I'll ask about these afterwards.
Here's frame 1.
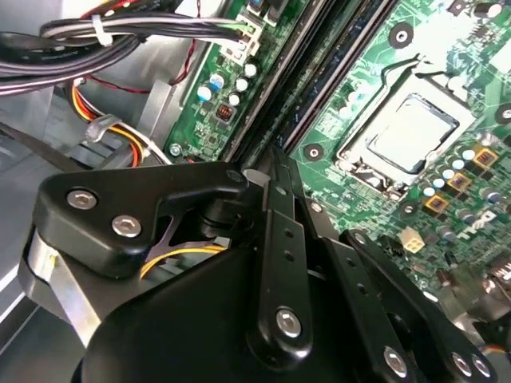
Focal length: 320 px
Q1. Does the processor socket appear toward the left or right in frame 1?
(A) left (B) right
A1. (B) right

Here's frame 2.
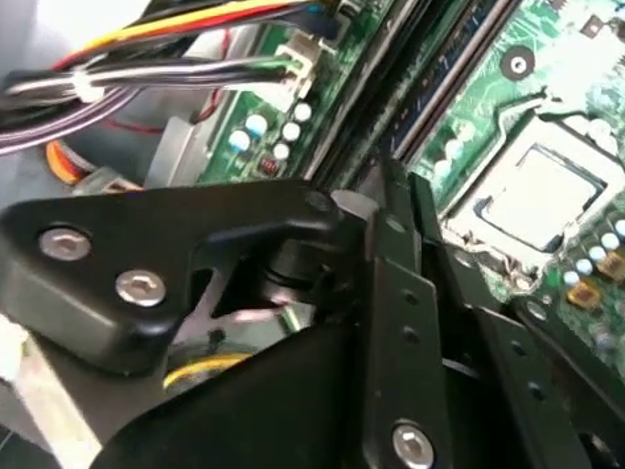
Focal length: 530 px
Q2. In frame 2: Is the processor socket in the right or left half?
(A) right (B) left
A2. (A) right

